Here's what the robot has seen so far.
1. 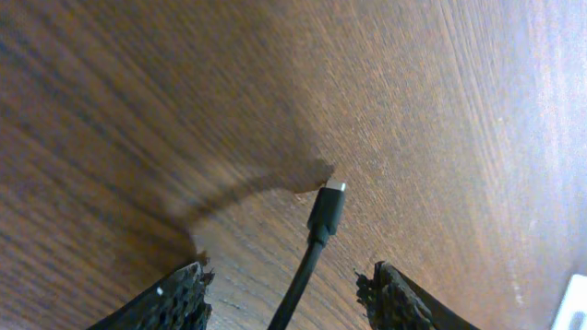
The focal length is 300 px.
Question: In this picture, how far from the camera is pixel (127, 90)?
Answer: 3.2 in

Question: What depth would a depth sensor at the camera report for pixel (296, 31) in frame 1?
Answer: 4.4 in

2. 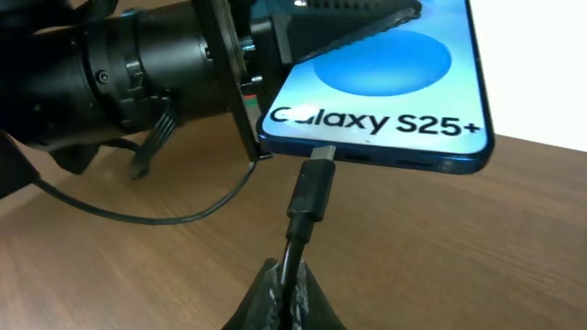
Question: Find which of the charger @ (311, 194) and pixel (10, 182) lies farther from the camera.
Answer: Pixel (10, 182)

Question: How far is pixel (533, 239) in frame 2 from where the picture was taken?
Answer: 13.8 in

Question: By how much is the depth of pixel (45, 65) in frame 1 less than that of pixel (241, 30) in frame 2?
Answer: 2.3 in

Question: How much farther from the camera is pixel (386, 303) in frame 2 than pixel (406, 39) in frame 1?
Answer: 6.9 in

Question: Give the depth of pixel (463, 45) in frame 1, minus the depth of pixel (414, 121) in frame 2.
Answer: 3.4 in

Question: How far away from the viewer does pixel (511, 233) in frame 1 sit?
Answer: 10.8 in

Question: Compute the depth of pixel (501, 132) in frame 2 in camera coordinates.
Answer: 19.1 in

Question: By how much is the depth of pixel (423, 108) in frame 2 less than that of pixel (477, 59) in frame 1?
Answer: 3.7 in

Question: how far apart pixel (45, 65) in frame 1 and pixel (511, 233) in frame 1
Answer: 13.4 in

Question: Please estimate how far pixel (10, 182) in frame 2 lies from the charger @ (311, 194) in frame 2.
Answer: 4.8 in

